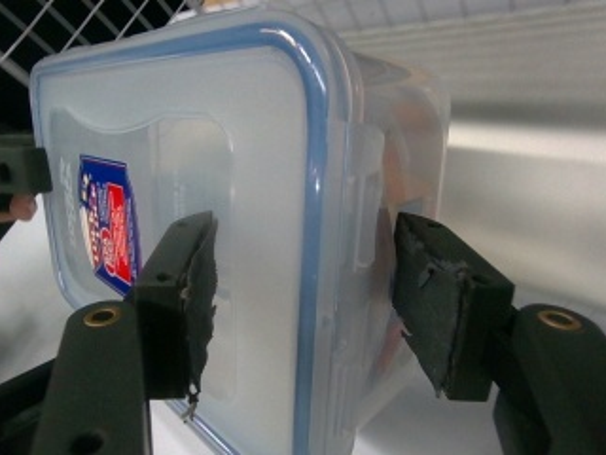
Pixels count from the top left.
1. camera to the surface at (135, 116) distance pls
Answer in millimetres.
Maybe 129mm.
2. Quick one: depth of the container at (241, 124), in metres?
0.086m.
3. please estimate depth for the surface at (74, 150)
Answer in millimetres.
About 177mm.
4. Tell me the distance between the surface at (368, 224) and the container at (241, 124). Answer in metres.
roughly 0.034m
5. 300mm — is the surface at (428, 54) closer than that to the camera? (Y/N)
Y
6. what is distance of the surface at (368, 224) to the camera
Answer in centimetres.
About 8.5cm from the camera.
